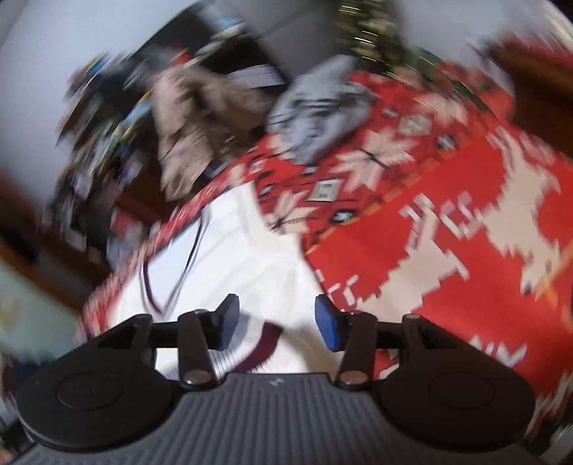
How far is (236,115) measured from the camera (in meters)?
1.080

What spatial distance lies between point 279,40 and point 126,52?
1177 mm

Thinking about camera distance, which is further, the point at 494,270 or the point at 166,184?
the point at 166,184

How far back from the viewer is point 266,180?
0.371 metres

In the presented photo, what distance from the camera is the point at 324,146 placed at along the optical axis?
1.002 ft

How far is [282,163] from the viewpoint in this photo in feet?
1.228

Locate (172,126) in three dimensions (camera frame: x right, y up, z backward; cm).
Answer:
(-41.7, 43.7, -94.2)

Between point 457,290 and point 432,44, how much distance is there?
47.56 inches

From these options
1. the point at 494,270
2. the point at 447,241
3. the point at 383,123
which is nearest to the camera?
the point at 494,270

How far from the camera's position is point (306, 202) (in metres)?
0.284

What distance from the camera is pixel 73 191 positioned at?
1.846m

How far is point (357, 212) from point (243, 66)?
148.5 centimetres

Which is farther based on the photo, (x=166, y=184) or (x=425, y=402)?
(x=166, y=184)

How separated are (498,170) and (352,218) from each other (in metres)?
0.139

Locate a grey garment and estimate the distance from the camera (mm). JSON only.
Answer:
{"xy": [319, 111], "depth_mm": 302}

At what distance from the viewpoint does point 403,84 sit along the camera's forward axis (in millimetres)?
303

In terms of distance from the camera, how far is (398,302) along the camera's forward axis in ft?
0.523

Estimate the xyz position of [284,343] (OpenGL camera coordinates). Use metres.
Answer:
(0.006, -0.080, -0.189)
